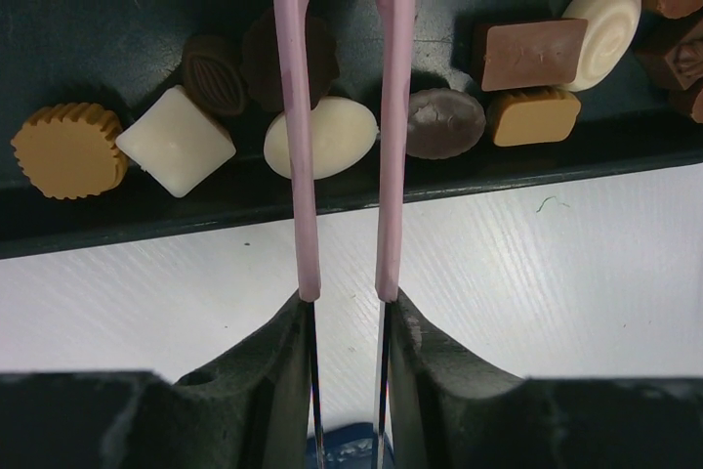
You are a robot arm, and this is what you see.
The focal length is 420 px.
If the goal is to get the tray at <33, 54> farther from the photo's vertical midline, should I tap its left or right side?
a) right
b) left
a) right
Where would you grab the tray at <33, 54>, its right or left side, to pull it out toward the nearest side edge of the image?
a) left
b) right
a) left
